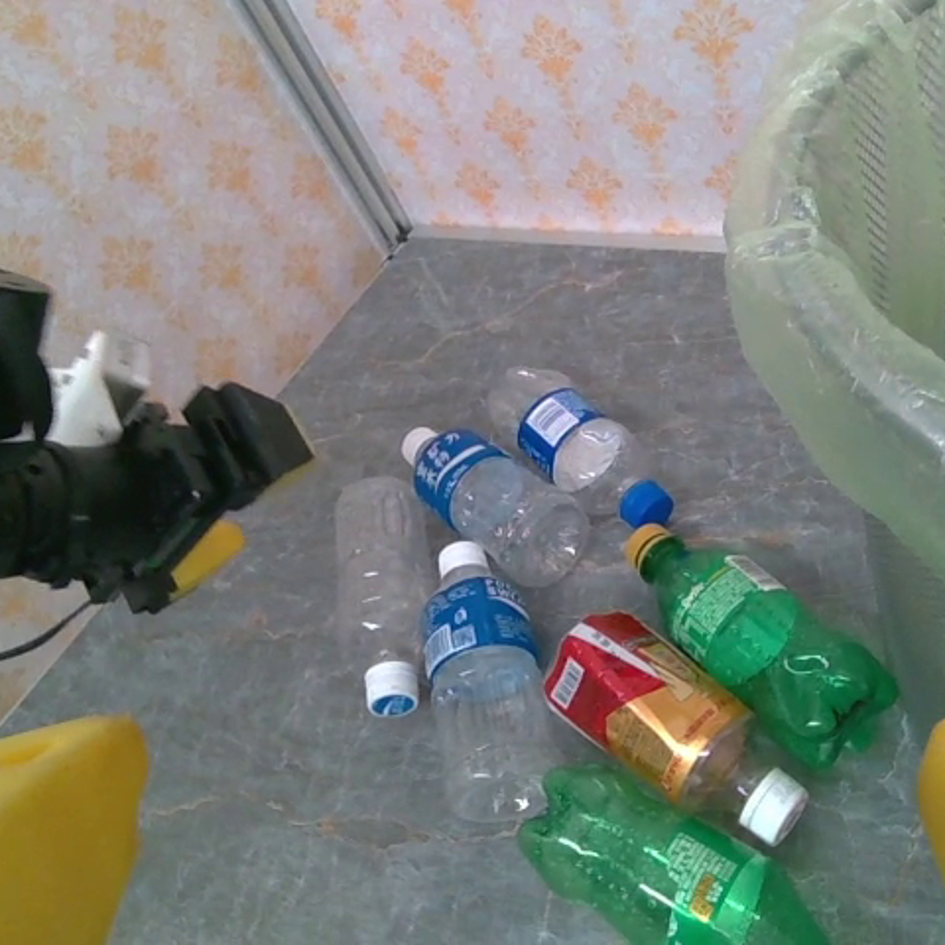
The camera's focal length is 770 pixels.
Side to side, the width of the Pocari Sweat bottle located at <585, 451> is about 5 cm.
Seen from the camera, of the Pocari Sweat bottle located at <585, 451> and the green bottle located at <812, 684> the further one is the Pocari Sweat bottle.
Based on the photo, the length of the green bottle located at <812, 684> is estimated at 16 cm.
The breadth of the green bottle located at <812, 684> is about 5 cm.
